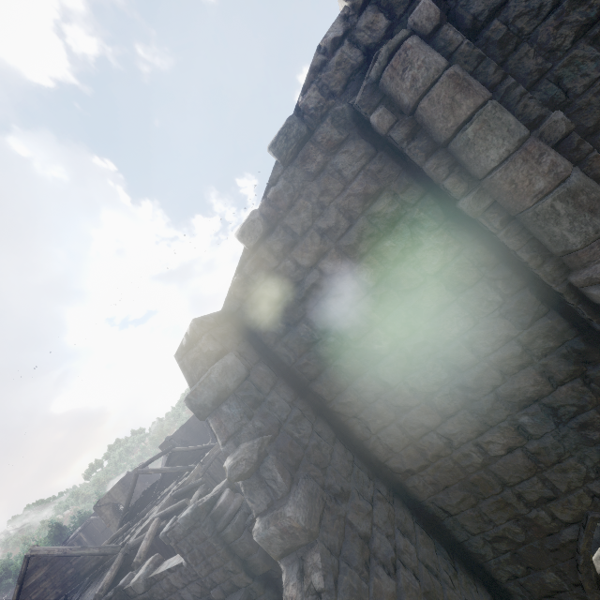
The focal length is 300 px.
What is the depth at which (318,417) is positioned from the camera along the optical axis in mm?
5387

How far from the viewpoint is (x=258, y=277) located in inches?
211

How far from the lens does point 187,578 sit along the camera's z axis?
25.5 ft

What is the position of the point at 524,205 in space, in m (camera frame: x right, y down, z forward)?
(2.68, -1.12, 3.58)

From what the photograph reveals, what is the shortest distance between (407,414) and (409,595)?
228 centimetres

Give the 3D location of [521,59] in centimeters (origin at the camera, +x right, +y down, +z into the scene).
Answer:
(275, -298, 372)

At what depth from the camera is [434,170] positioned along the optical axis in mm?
3980

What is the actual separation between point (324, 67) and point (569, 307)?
4828mm

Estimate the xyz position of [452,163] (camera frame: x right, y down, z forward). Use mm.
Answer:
(1984, -1776, 3906)

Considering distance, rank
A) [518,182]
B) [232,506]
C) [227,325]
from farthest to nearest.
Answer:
[232,506]
[227,325]
[518,182]

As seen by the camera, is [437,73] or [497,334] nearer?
[437,73]

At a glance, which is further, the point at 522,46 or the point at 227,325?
the point at 227,325

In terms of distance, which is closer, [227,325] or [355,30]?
[355,30]

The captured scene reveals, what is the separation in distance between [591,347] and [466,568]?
4281 millimetres

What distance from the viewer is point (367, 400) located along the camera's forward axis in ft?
17.2

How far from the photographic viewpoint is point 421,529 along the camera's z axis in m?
5.11

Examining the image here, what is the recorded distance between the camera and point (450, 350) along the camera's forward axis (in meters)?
4.66

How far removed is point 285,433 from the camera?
4.53 meters

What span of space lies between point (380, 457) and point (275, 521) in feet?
7.92

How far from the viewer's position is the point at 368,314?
4.92 metres

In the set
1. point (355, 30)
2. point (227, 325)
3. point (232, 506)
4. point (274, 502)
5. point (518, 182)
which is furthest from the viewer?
point (232, 506)

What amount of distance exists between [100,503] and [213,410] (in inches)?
1914

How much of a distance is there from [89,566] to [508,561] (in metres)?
21.0
